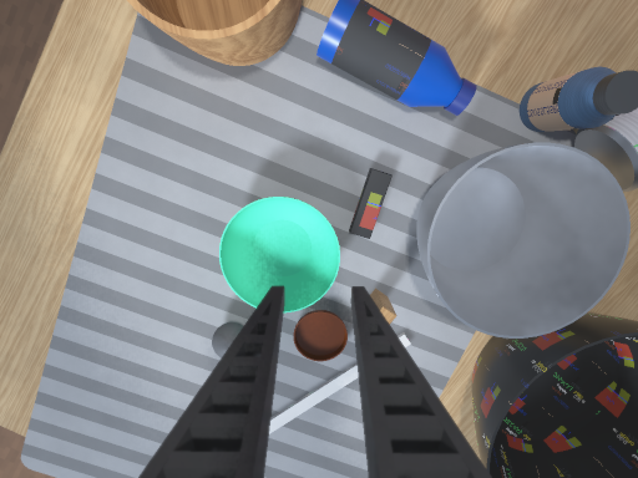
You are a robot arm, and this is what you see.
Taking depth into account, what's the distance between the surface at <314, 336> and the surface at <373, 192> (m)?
0.18

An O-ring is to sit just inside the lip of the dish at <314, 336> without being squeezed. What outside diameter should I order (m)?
0.06

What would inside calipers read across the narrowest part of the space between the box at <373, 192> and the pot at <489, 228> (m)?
0.04

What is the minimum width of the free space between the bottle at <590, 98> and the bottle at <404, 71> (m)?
0.06

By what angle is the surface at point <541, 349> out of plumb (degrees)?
13

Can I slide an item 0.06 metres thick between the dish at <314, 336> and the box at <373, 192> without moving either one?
Yes

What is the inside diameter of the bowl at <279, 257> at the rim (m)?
0.12

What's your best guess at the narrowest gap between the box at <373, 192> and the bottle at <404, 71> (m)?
0.06

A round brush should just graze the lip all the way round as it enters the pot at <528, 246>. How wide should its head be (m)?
0.15

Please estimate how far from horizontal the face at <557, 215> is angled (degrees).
77

